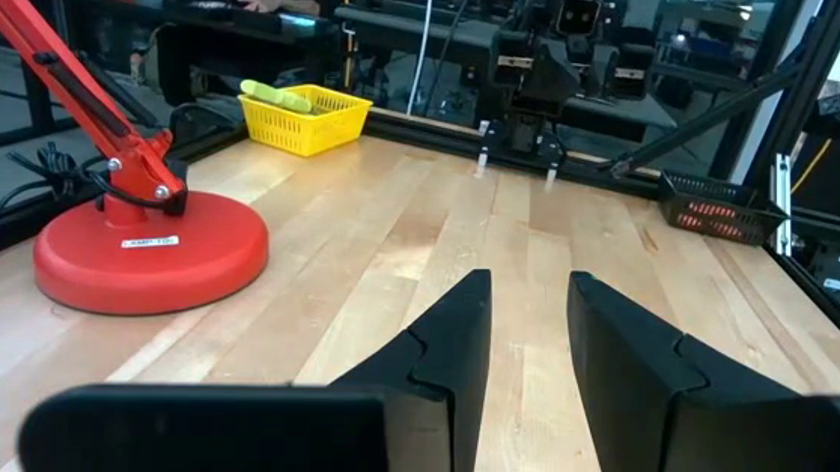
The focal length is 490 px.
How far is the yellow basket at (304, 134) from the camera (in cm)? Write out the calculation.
Physical size: about 16.0 cm
Edges: (246, 121), (365, 121)
Size in pixels = 365 - 246 = 119 px
Depth = focal length * physical size / size in pixels = 490 * 16.0 / 119 = 65.9 cm
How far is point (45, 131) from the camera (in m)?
2.584
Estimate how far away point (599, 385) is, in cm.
8.3
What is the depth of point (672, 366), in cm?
6.4
